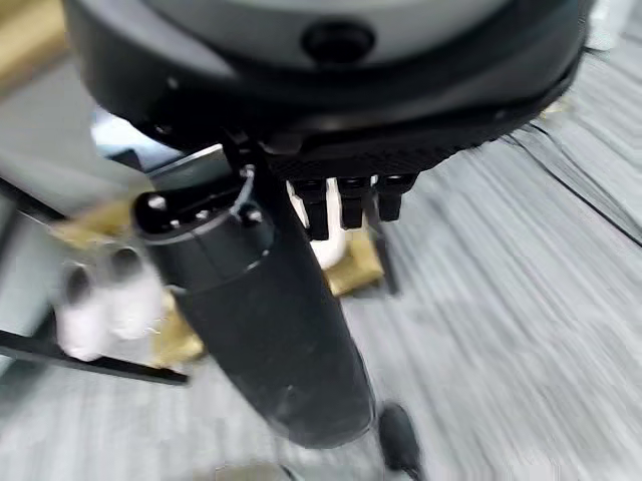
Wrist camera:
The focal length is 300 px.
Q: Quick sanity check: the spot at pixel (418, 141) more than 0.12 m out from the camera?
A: No.
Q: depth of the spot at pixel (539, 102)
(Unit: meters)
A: Estimated at 0.075 m.
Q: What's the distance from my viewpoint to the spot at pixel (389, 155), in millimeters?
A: 71 mm.
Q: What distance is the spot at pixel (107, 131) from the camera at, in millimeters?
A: Approximately 72 mm.
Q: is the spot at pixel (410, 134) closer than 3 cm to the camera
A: No.
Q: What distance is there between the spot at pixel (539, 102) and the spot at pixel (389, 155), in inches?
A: Around 1.6 in, point to point.
